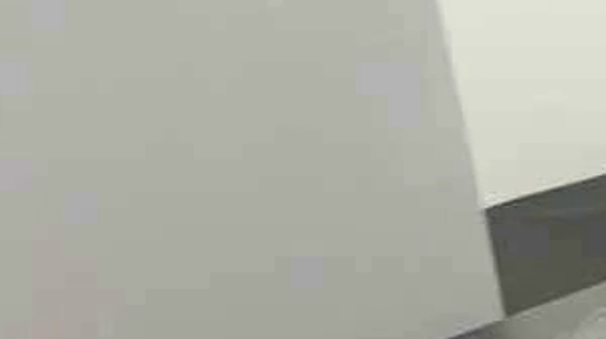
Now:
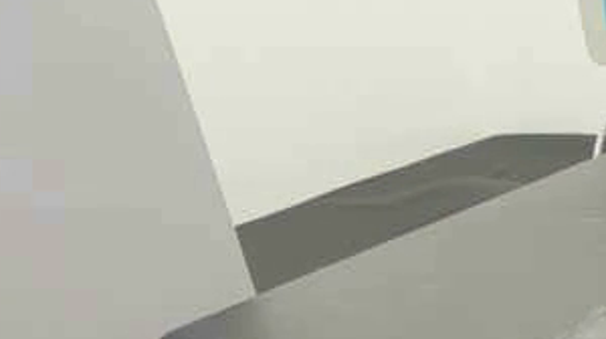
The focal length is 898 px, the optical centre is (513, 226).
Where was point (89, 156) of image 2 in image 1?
[362, 153]
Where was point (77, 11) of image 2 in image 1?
[364, 3]
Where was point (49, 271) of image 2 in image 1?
[316, 268]
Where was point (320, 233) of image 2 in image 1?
[502, 243]
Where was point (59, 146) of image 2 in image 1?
[336, 141]
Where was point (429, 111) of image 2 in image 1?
out of view
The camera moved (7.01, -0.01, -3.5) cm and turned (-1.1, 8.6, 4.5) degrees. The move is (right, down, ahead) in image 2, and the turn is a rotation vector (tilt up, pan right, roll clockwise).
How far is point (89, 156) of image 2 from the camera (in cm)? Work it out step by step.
Same point in image 1: (362, 153)
Lens distortion: too large to triangulate
Depth ≈ 45.0 cm
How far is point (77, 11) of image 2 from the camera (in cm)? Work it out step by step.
Same point in image 1: (364, 3)
Lens distortion: too large to triangulate
Depth ≈ 44.5 cm
